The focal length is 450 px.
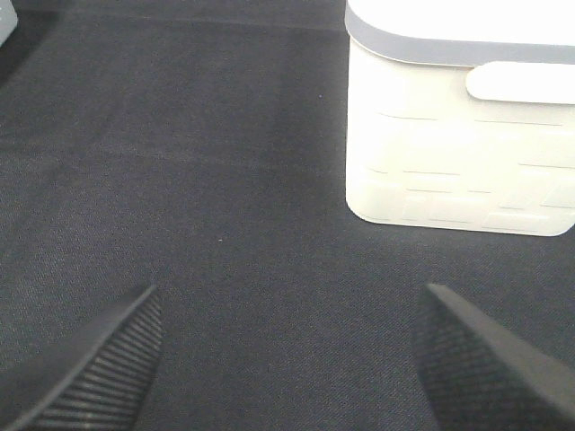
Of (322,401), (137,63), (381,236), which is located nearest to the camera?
(322,401)

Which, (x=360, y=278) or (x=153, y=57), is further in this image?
(x=153, y=57)

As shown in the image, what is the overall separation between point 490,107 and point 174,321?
11.69 inches

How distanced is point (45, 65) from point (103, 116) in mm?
144

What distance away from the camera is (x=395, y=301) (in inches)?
15.45

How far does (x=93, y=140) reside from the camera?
51.5cm

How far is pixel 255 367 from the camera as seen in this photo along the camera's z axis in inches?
13.94

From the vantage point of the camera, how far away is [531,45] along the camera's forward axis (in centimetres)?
27.6

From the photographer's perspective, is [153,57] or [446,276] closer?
[446,276]

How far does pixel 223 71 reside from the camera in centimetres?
60.5

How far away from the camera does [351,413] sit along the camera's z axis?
33.4 centimetres

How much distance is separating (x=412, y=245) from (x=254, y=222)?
15.5cm

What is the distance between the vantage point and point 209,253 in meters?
0.421

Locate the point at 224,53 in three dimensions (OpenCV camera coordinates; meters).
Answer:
(-0.089, -0.206, 0.632)

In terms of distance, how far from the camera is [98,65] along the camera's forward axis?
60.9 centimetres

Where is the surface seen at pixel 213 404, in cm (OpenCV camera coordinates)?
(-5.5, 15.2, 33.7)

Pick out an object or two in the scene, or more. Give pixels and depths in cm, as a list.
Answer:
- white basket [449,153]: 36.2 cm

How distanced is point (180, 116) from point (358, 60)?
0.944ft
